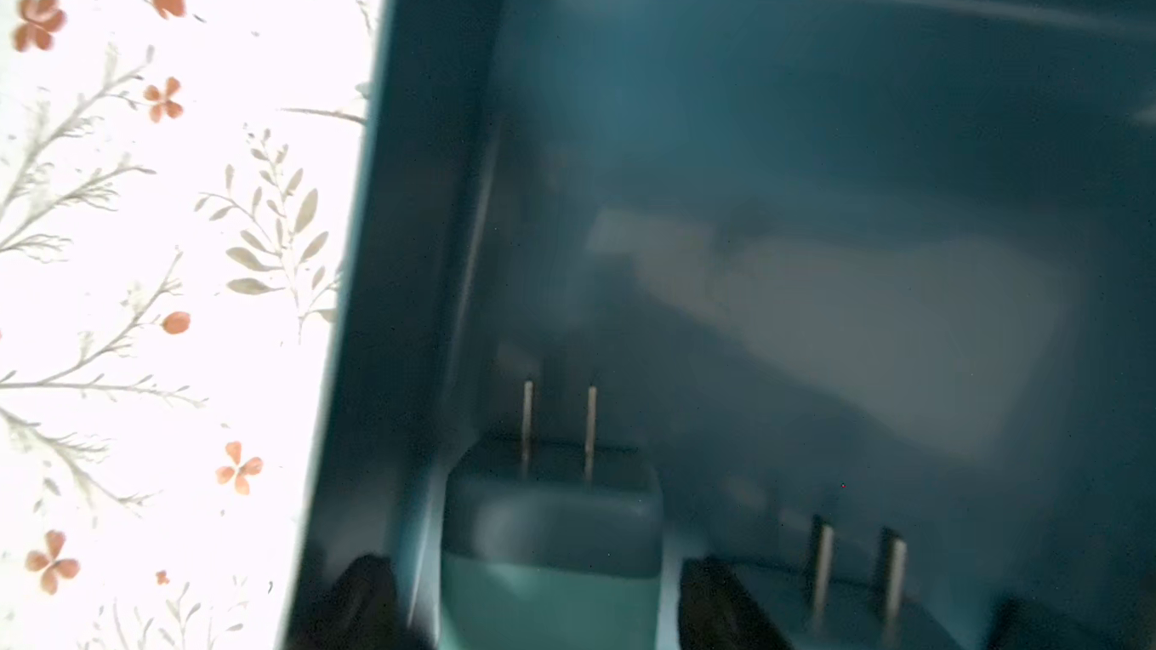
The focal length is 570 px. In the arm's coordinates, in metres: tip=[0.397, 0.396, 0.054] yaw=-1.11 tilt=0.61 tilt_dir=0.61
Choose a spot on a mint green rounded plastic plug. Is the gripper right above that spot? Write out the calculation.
Mint green rounded plastic plug: pixel (547, 624)
Spot straight below the gripper: (551, 581)
Error right in the image ≈ 0.000 m
Error up in the image ≈ -0.007 m
Image right, in the arm's axes = (cos(yaw), sin(yaw)) = (cos(-1.11), sin(-1.11)) = (0.445, -0.896)
Image up, in the arm's axes = (-sin(yaw), cos(yaw)) = (0.896, 0.445)
Move = error right × image right + error up × image up = 0.000 × (0.445, -0.896) + (-0.007) × (0.896, 0.445) = (-0.006, -0.003) m
Target = tip + move = (0.397, 0.396) + (-0.006, -0.003) = (0.391, 0.393) m
Distance to move = √((-0.006)² + (-0.003)²) = 0.007 m
Lined up (within 0.02 m)? 0.007 < 0.02, so yes
